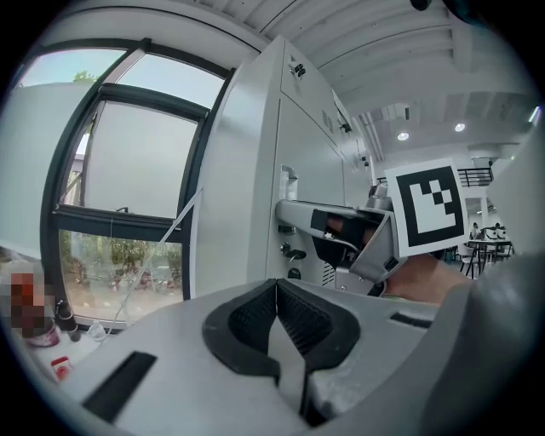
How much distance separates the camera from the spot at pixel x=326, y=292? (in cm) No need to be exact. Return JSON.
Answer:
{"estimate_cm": 8}
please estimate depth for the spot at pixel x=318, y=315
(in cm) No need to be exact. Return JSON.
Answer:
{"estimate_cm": 6}
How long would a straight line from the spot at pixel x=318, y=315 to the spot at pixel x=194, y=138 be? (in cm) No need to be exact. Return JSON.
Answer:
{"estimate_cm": 103}
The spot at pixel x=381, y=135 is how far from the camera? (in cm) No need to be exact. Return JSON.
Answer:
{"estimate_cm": 393}
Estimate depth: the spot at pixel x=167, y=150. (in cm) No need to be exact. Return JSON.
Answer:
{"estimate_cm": 63}
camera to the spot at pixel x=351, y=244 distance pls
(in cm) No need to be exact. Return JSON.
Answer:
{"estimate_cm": 11}
